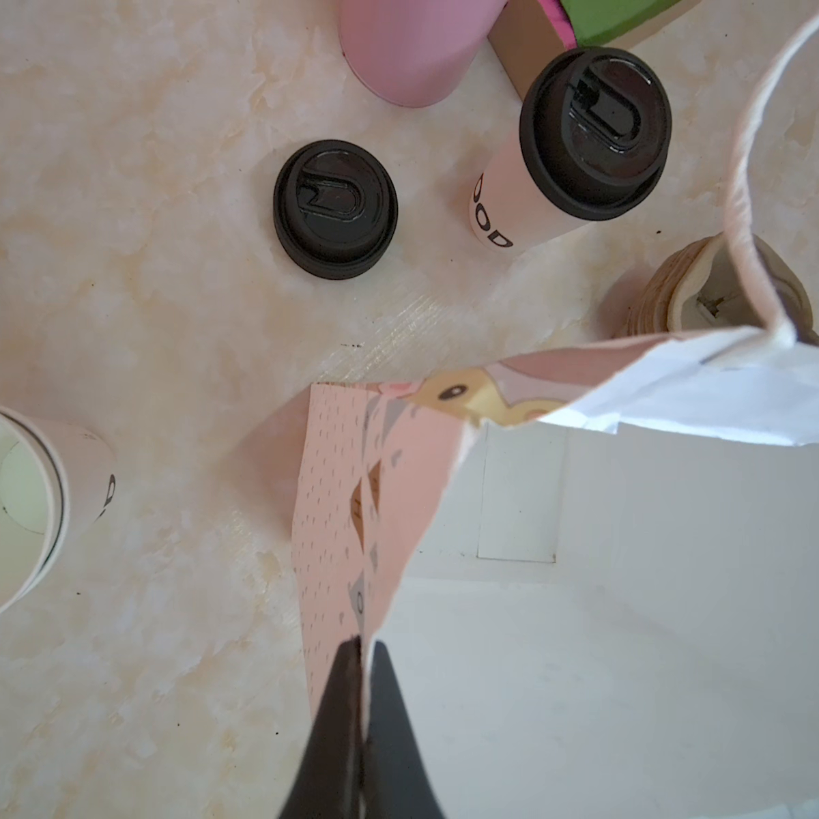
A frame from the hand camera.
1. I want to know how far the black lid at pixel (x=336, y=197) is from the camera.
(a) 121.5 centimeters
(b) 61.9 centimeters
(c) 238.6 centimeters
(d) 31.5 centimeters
(d)
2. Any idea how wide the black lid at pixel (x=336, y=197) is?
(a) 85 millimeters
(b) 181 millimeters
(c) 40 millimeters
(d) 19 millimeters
(a)
